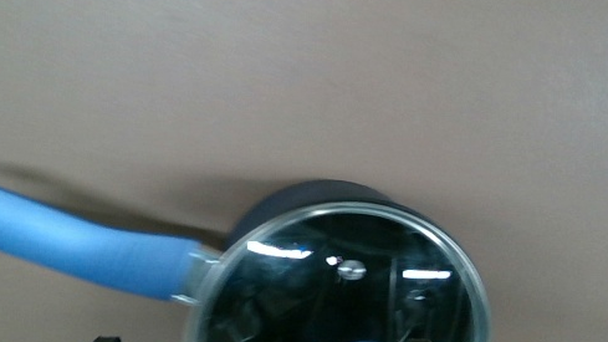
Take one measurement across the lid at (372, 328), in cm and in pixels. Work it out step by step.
True span ≈ 16.9 cm
Edge pixels: (190, 331), (487, 327)
Apparent span = √((487 - 190)² + (331 - 327)²) = 297 px
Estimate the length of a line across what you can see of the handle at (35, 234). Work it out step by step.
True span ≈ 2.7 cm
Edge pixels: (28, 258), (44, 206)
Apparent span = √((44 - 28)² + (258 - 206)²) = 54 px
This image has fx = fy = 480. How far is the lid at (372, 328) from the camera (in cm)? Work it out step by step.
Depth = focal length · true span / apparent span = 480 · 16.9 / 297 = 27.3 cm
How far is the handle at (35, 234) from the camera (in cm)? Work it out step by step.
Depth = focal length · true span / apparent span = 480 · 2.7 / 54 = 24.0 cm
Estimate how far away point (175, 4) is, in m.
0.31
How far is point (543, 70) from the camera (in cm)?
33.6
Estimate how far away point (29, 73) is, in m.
0.31
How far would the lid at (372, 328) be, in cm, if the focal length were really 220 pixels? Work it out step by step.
Depth = focal length · true span / apparent span = 220 · 16.9 / 297 = 12.5 cm
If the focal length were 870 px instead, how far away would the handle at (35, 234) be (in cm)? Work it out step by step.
Depth = focal length · true span / apparent span = 870 · 2.7 / 54 = 43.5 cm
